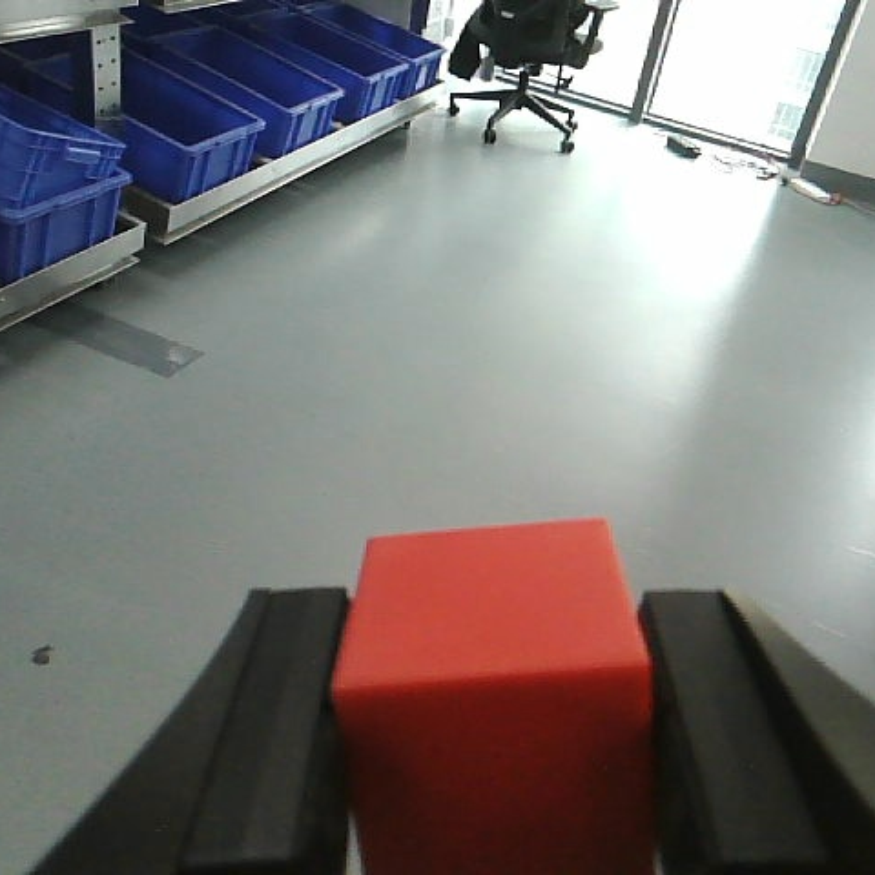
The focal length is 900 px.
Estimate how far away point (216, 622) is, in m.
1.431
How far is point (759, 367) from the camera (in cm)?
254.0
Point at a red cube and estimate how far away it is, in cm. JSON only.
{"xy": [493, 684], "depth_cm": 9.1}
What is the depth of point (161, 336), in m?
2.119
